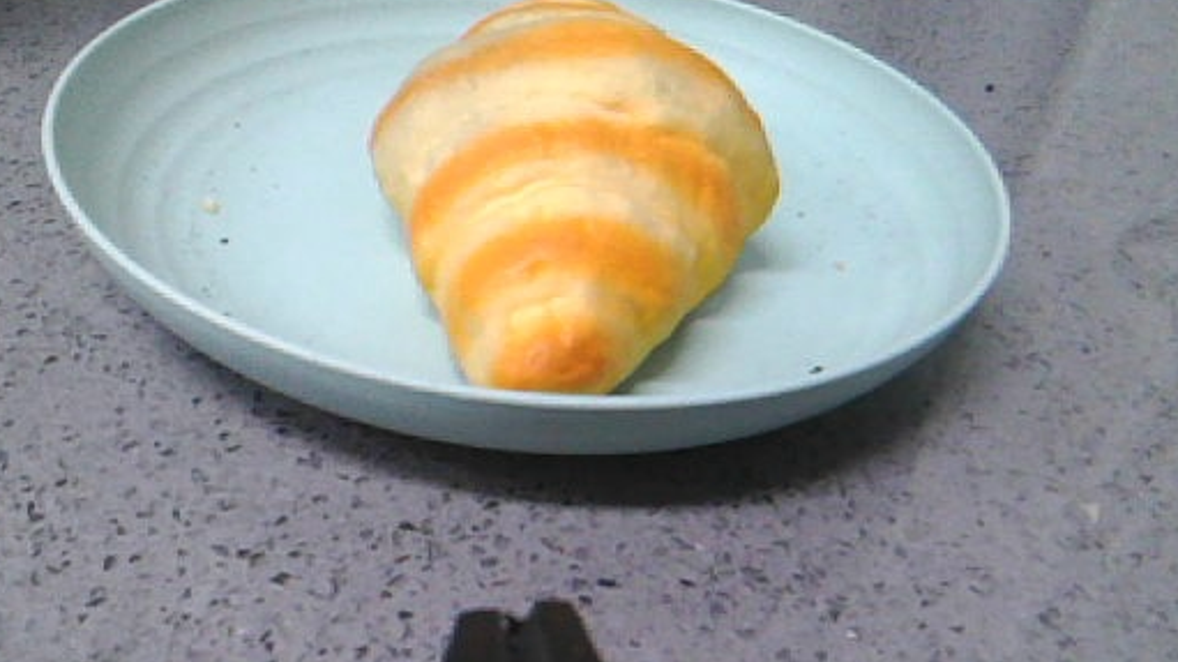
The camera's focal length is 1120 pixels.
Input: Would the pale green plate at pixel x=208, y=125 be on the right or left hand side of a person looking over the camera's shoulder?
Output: left
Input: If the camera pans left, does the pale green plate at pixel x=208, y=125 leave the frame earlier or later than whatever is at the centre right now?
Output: later
